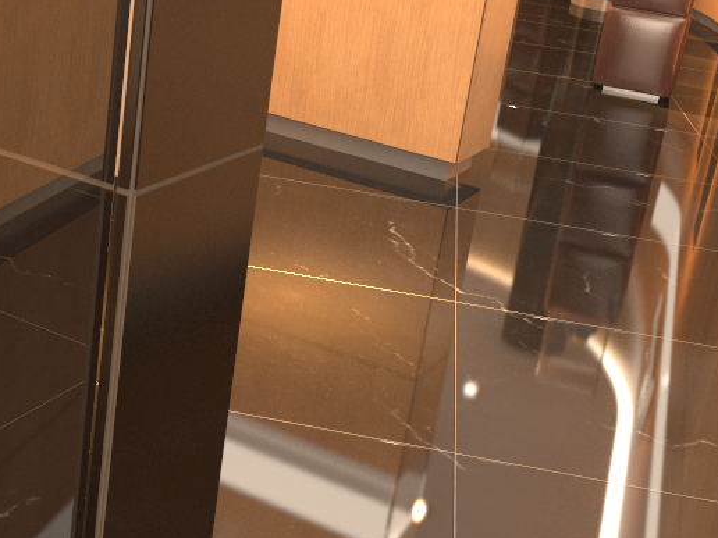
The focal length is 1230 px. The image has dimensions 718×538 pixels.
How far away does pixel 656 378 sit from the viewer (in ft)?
12.5

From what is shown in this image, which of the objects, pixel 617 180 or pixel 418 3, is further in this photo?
pixel 617 180

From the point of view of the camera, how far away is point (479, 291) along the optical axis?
4242mm

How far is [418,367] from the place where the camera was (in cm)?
362

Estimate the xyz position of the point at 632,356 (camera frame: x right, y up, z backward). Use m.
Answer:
(0.85, -0.27, -3.93)

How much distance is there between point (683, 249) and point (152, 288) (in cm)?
341

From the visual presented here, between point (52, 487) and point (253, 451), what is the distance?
3.83ft

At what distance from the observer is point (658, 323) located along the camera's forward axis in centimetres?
422

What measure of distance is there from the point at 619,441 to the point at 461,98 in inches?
84.7

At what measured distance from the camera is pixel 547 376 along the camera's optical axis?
370 centimetres

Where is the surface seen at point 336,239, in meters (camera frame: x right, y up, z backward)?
(-0.08, 0.11, -4.49)

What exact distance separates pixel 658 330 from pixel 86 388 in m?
2.64

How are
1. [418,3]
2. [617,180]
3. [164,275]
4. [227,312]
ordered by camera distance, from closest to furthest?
[164,275] → [227,312] → [418,3] → [617,180]

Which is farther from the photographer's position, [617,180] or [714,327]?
[617,180]

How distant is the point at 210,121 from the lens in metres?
2.00

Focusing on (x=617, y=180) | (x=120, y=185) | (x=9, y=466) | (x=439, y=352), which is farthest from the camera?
(x=617, y=180)

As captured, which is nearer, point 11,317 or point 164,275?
point 11,317

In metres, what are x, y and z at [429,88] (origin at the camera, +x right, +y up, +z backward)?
(0.30, 0.77, -5.22)

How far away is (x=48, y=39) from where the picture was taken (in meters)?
1.53

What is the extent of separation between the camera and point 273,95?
219 inches

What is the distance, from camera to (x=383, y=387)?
3.47 m

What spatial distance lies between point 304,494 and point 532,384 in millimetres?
984

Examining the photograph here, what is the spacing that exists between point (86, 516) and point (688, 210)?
3969mm
